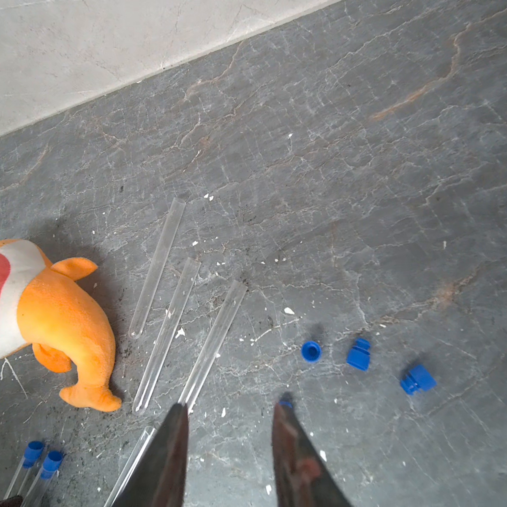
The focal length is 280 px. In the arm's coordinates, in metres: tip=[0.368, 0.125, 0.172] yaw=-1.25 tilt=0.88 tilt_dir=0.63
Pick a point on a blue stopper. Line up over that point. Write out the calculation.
Blue stopper: pixel (358, 358)
Spot straight below the gripper: (299, 389)
Gap right in the picture ≈ 0.048 m
Gap up in the picture ≈ 0.022 m
Picture right, in the arm's axes = (cos(yaw), sin(yaw)) = (cos(-1.25), sin(-1.25)) = (0.315, -0.949)
Picture up, in the arm's axes = (-sin(yaw), cos(yaw)) = (0.949, 0.315)
Move = gap right × picture right + gap up × picture up = 0.048 × (0.315, -0.949) + 0.022 × (0.949, 0.315) = (0.036, -0.039) m
Goal = tip + move = (0.368, 0.125) + (0.036, -0.039) = (0.404, 0.086) m
Distance to move = √(0.036² + (-0.039)²) = 0.053 m
Lined up before the move (within 0.02 m)? 0.053 ≥ 0.02, so no
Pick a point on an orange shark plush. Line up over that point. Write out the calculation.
Orange shark plush: pixel (15, 301)
Spot straight below the gripper: (299, 389)
Gap right in the picture ≈ -0.255 m
Gap up in the picture ≈ 0.068 m
Picture right, in the arm's axes = (cos(yaw), sin(yaw)) = (cos(-1.25), sin(-1.25)) = (0.315, -0.949)
Picture up, in the arm's axes = (-sin(yaw), cos(yaw)) = (0.949, 0.315)
Move = gap right × picture right + gap up × picture up = -0.255 × (0.315, -0.949) + 0.068 × (0.949, 0.315) = (-0.016, 0.263) m
Goal = tip + move = (0.368, 0.125) + (-0.016, 0.263) = (0.352, 0.388) m
Distance to move = √((-0.016)² + 0.263²) = 0.263 m
Lined up before the move (within 0.02 m)? 0.263 ≥ 0.02, so no
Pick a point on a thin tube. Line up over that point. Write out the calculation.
Thin tube: pixel (178, 205)
Spot straight below the gripper: (299, 389)
Gap right in the picture ≈ -0.125 m
Gap up in the picture ≈ 0.179 m
Picture right, in the arm's axes = (cos(yaw), sin(yaw)) = (cos(-1.25), sin(-1.25)) = (0.315, -0.949)
Picture up, in the arm's axes = (-sin(yaw), cos(yaw)) = (0.949, 0.315)
Move = gap right × picture right + gap up × picture up = -0.125 × (0.315, -0.949) + 0.179 × (0.949, 0.315) = (0.130, 0.175) m
Goal = tip + move = (0.368, 0.125) + (0.130, 0.175) = (0.498, 0.300) m
Distance to move = √(0.130² + 0.175²) = 0.218 m
Lined up before the move (within 0.02 m)? 0.218 ≥ 0.02, so no
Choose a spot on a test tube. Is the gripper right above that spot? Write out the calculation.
Test tube: pixel (34, 448)
Spot straight below the gripper: (299, 389)
Gap right in the picture ≈ -0.279 m
Gap up in the picture ≈ -0.061 m
Picture right, in the arm's axes = (cos(yaw), sin(yaw)) = (cos(-1.25), sin(-1.25)) = (0.315, -0.949)
Picture up, in the arm's axes = (-sin(yaw), cos(yaw)) = (0.949, 0.315)
Move = gap right × picture right + gap up × picture up = -0.279 × (0.315, -0.949) + (-0.061) × (0.949, 0.315) = (-0.146, 0.246) m
Goal = tip + move = (0.368, 0.125) + (-0.146, 0.246) = (0.222, 0.371) m
Distance to move = √((-0.146)² + 0.246²) = 0.286 m
Lined up (within 0.02 m)? 0.286 ≥ 0.02, so no
